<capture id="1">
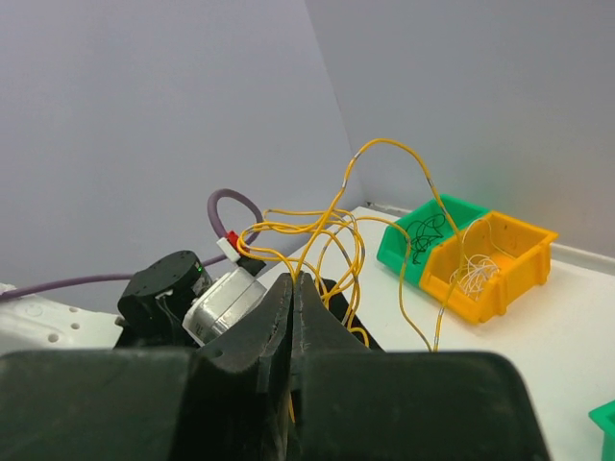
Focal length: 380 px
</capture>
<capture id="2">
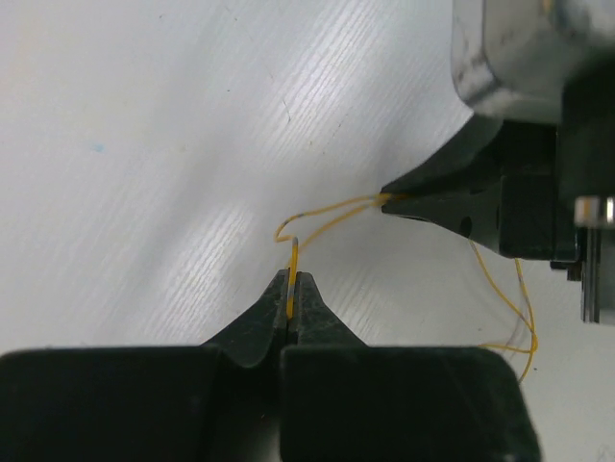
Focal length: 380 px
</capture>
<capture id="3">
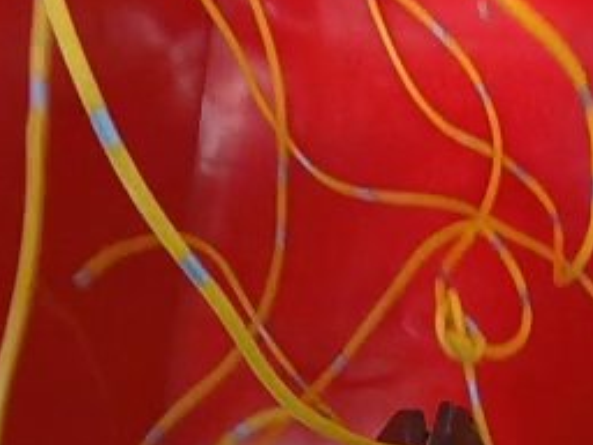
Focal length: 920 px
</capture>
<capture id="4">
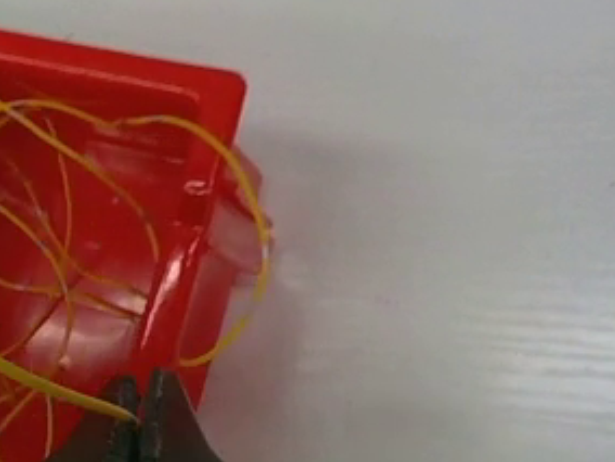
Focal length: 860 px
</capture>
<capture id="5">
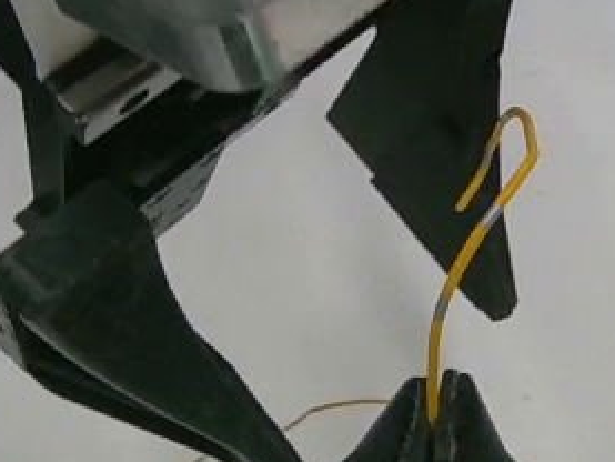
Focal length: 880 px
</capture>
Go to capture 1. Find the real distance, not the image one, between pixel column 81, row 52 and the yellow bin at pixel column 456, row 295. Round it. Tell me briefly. That's roughly 27 inches.
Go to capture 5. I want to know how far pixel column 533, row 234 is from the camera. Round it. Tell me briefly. I'd say 17 inches.
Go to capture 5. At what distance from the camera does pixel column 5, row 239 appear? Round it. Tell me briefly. That's 20 inches.
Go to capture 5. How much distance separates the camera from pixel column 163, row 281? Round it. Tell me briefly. Estimated at 6 inches.
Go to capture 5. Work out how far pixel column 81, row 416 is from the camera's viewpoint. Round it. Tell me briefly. 16 inches or so.
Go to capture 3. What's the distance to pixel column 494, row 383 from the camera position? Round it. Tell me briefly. The depth is 7 inches.
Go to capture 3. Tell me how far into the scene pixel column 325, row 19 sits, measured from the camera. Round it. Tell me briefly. Maybe 7 inches.
